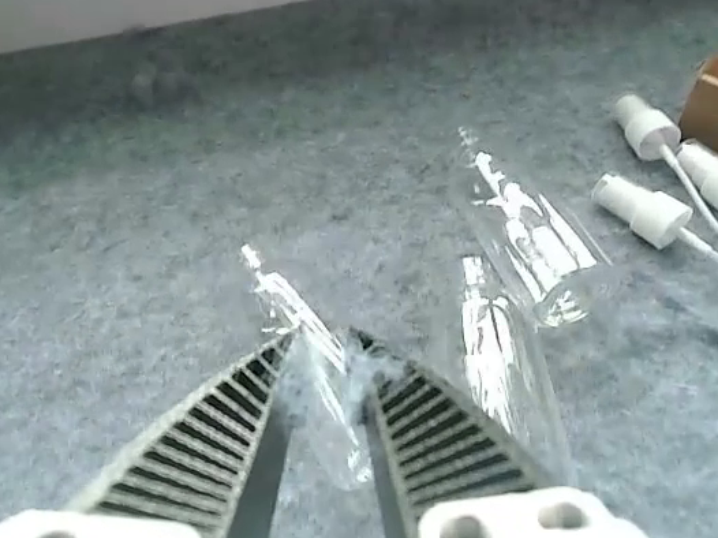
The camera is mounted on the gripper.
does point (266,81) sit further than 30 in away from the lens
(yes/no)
no
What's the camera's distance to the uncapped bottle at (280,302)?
around 28.9 cm
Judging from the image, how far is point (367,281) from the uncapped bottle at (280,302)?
around 4.2 cm
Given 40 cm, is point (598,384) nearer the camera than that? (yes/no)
yes
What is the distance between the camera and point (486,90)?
around 38.1 cm
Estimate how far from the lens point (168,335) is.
around 28.1 cm
